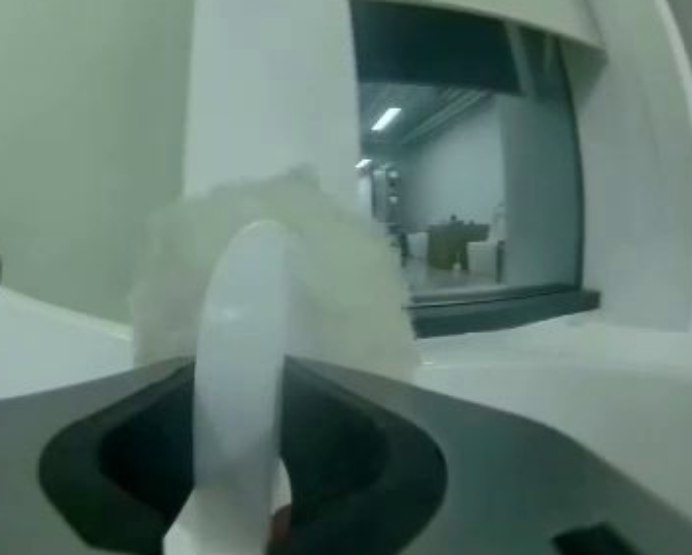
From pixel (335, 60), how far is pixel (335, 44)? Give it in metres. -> 0.023
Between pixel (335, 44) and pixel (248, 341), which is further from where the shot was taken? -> pixel (335, 44)
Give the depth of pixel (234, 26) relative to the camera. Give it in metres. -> 0.264
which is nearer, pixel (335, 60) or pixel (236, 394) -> pixel (236, 394)
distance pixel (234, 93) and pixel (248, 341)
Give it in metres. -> 0.309
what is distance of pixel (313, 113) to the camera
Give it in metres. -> 0.307
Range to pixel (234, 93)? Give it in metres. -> 0.281
